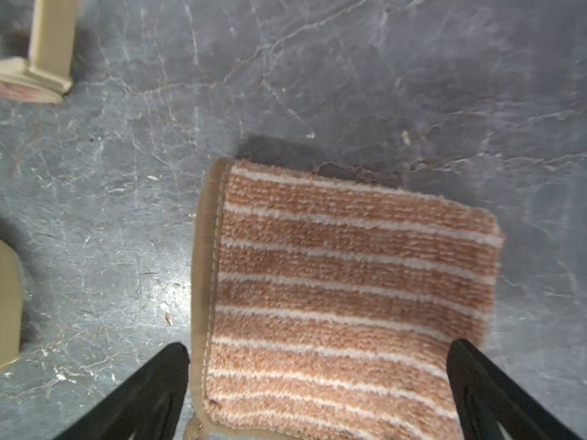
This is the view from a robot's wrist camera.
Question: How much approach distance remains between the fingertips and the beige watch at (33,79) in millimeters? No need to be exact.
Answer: About 50 mm.

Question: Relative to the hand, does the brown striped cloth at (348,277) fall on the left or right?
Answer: right

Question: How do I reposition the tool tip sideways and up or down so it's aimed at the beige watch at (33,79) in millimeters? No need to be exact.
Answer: Jog 110 mm left and 85 mm up.

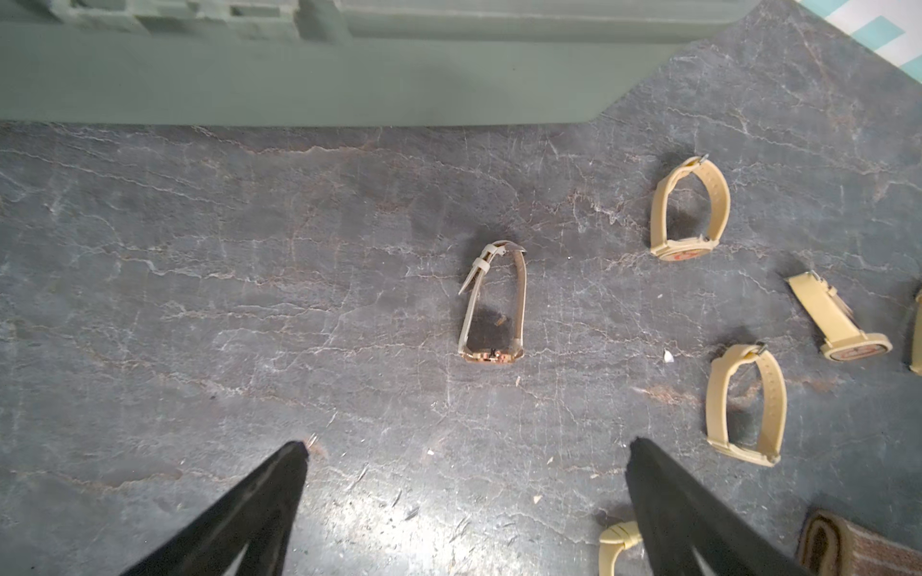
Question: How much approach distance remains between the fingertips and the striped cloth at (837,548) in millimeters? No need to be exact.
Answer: About 58 mm.

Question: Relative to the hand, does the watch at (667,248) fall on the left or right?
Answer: right

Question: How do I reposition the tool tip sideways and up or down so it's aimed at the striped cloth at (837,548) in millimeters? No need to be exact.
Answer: Jog 260 mm right and 171 mm down.

